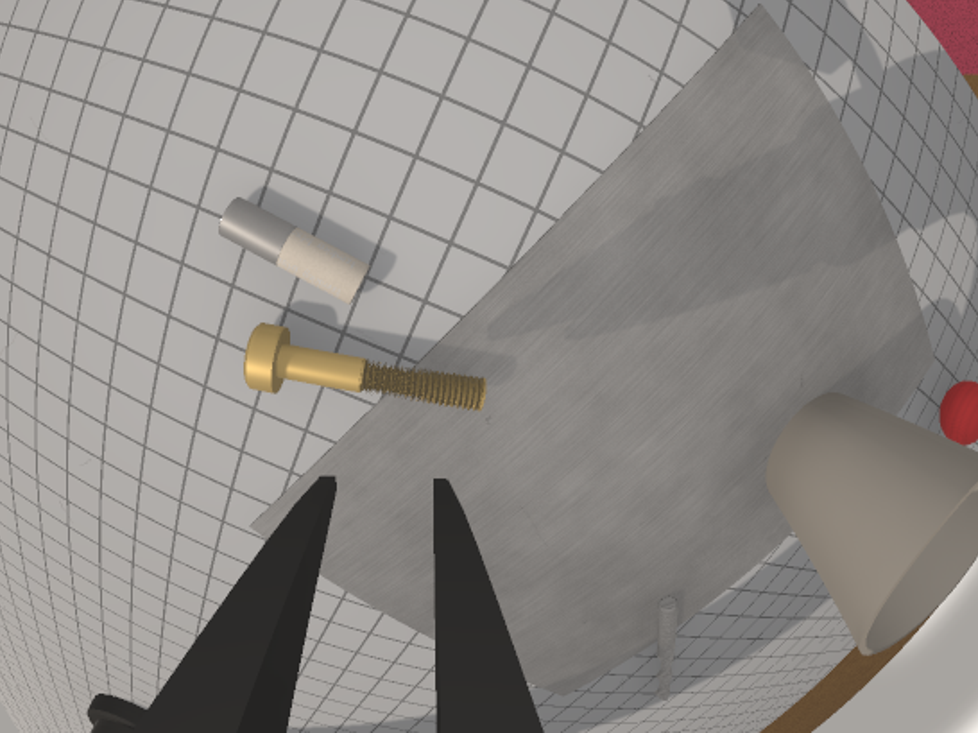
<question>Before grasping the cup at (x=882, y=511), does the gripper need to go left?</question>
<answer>No</answer>
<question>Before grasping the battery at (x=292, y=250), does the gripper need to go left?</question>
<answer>Yes</answer>
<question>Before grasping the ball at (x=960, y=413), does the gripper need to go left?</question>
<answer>No</answer>
